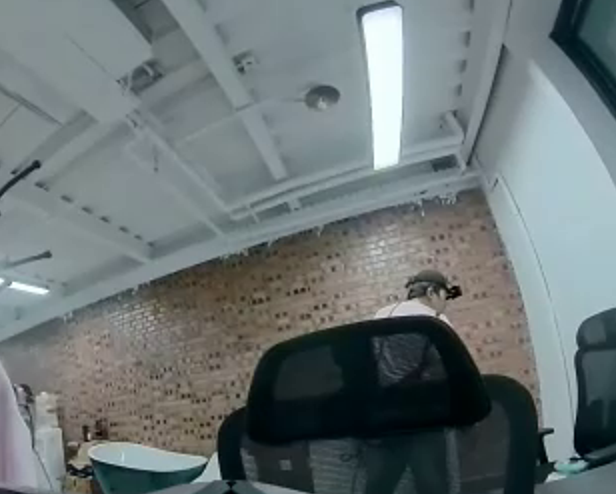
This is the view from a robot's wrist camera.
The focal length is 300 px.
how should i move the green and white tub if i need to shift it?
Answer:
grip it firmly by the rim on both sides and keep it level so it doesn't bump anything.
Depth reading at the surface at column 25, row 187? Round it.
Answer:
It's about 1.8 m away.
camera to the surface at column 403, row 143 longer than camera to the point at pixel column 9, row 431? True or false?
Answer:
True
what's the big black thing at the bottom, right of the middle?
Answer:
an office chair with a mesh back
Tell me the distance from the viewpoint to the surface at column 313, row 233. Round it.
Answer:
Somewhere near 2.9 m.
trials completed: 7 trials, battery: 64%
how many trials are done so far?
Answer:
7 trials
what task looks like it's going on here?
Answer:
it's not clear, but someone wearing a head-mounted device is standing near the brick wall.
